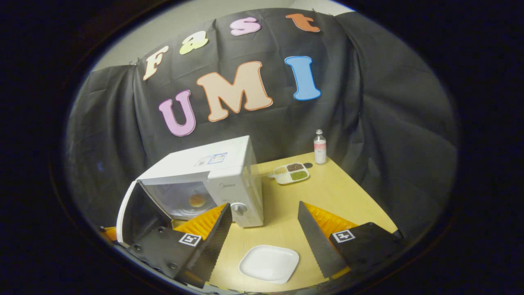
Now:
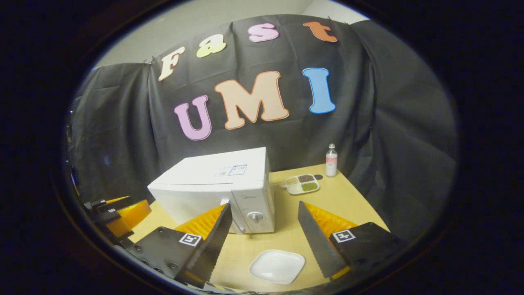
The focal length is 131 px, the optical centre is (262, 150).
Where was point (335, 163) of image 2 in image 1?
[324, 150]
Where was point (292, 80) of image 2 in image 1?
[274, 69]
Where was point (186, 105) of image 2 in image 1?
[169, 101]
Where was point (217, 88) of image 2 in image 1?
[199, 82]
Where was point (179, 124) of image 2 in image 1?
[164, 121]
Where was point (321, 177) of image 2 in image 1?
[311, 165]
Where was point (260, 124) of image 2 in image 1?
[244, 114]
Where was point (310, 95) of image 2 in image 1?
[293, 83]
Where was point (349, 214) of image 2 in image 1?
[345, 205]
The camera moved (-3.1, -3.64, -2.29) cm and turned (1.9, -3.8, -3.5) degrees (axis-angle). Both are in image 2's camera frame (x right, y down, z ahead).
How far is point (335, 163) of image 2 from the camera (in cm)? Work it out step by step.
Match in image 1: (324, 150)
Lens distortion: too large to triangulate
Depth by eye ≈ 58.0 cm
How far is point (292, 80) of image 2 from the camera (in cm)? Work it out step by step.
Match in image 1: (274, 69)
Lens distortion: too large to triangulate
Depth by eye ≈ 59.2 cm
